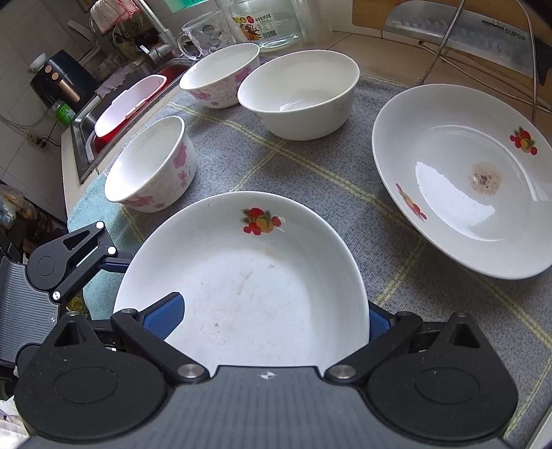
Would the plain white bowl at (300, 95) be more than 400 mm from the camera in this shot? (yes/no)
no
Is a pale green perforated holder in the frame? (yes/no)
no
